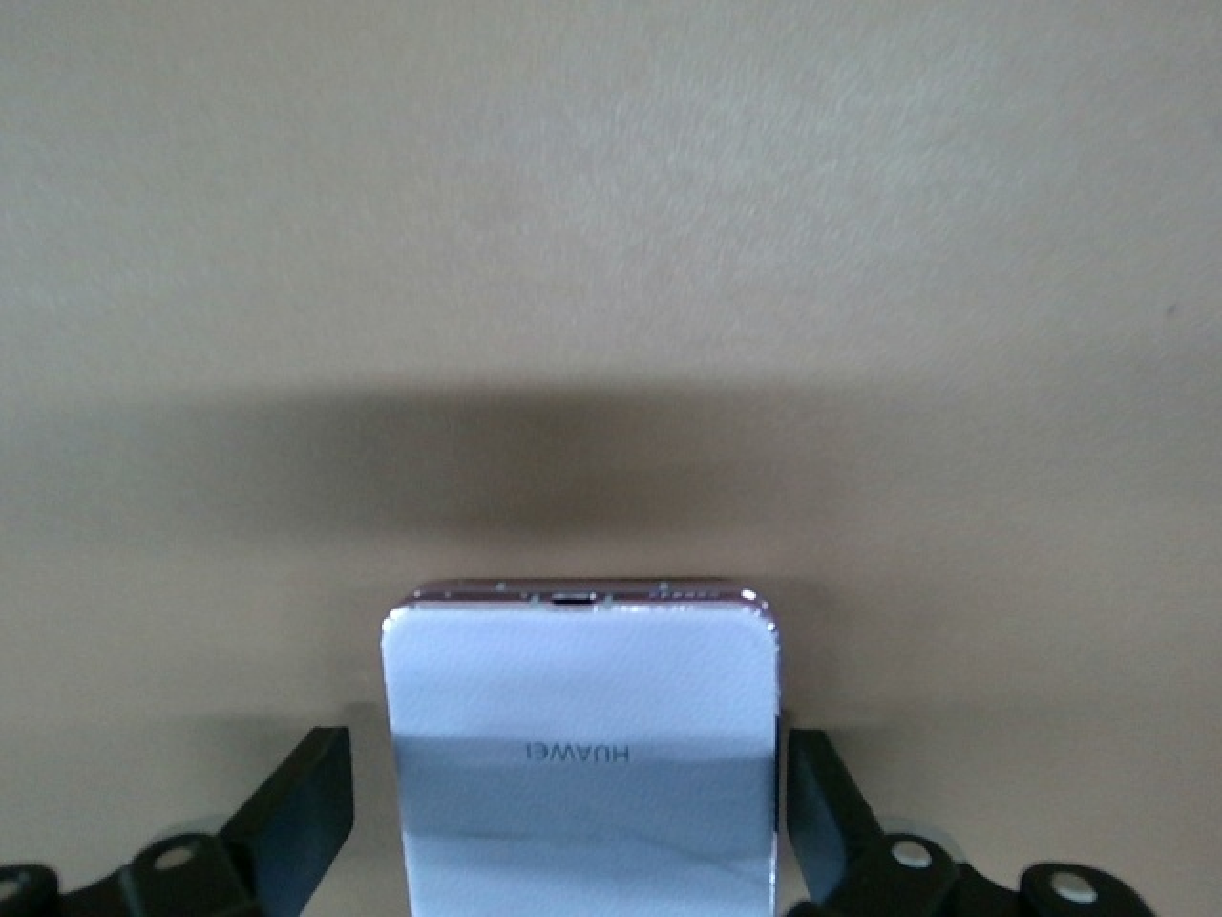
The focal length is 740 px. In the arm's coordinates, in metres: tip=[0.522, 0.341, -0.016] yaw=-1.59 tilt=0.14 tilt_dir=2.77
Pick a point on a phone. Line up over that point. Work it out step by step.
Phone: at (583, 726)
Spot straight below the gripper: (570, 746)
Gap right in the image ≈ 0.006 m
Gap up in the image ≈ 0.020 m
Image right, in the arm's axes = (cos(yaw), sin(yaw)) = (cos(-1.59), sin(-1.59)) = (-0.019, -1.000)
Image up, in the arm's axes = (-sin(yaw), cos(yaw)) = (1.000, -0.019)
Move = gap right × image right + gap up × image up = 0.006 × (-0.019, -1.000) + 0.020 × (1.000, -0.019) = (0.020, -0.006) m
Goal = tip + move = (0.522, 0.341) + (0.020, -0.006) = (0.542, 0.335) m
Distance to move = √(0.020² + (-0.006)²) = 0.021 m
Lined up before the move (within 0.02 m)? 0.021 ≥ 0.02, so no
